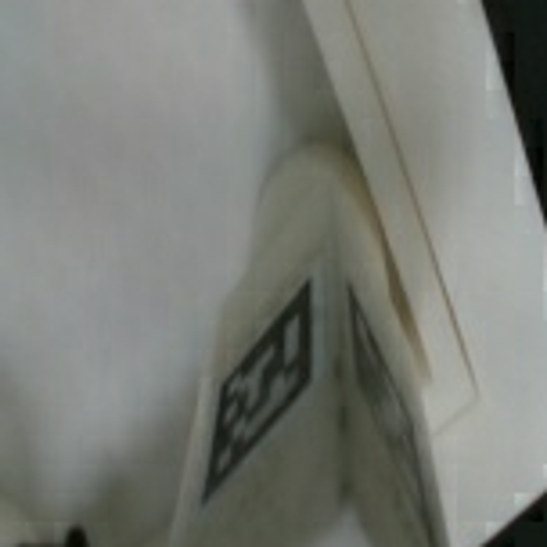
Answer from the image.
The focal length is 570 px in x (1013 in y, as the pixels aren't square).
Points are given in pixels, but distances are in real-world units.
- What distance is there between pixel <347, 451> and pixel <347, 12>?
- Around 2.3 inches
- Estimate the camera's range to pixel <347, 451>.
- Around 2.5 inches
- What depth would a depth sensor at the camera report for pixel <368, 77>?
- Around 4.3 inches
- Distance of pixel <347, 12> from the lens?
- Around 4.2 inches
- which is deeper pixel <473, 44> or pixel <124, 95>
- Pixel <124, 95>
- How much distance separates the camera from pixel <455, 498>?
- Around 5.1 inches
